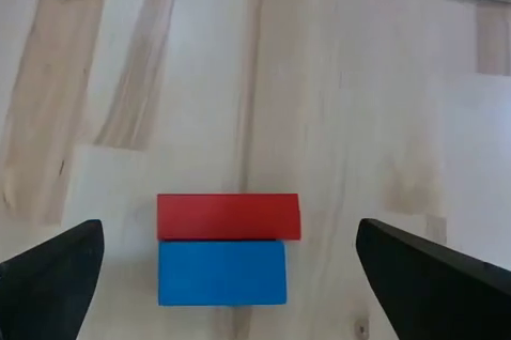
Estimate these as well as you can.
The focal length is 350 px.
> Estimate the vertical offset, in the tool frame, from the end-effector axis to the blue block at (221, 272). In cm, please. Return JSON. Use signs: + is down.
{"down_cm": 4.3}
> What left-right shift would put the TCP in line with the blue block at (221, 272), in cm? Return JSON. Positive means right.
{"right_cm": -0.3}
> Does the ray from the fingers go within 5 centimetres of the red block at (229, 215)? Return JSON.
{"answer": true}
> Advance the TCP 3 centimetres along its approach direction: would it remain short of the red block at (229, 215)? Return JSON.
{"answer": true}
